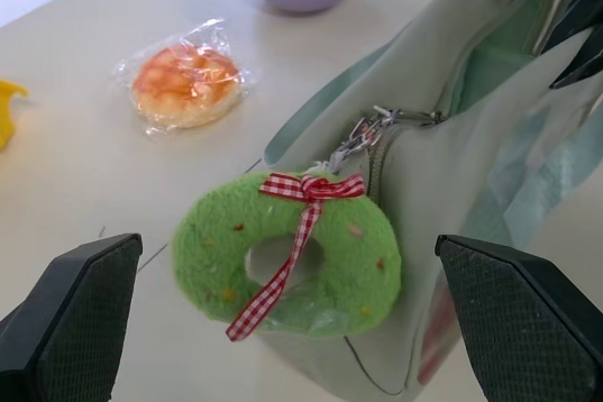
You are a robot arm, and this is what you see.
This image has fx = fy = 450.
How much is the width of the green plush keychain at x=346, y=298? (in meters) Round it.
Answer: Around 0.07 meters across.
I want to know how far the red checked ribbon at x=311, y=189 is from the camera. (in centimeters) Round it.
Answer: 13 centimeters or so.
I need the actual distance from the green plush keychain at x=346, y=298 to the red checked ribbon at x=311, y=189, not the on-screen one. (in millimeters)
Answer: 36 millimeters or so.
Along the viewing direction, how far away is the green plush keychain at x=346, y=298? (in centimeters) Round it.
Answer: Roughly 14 centimeters.
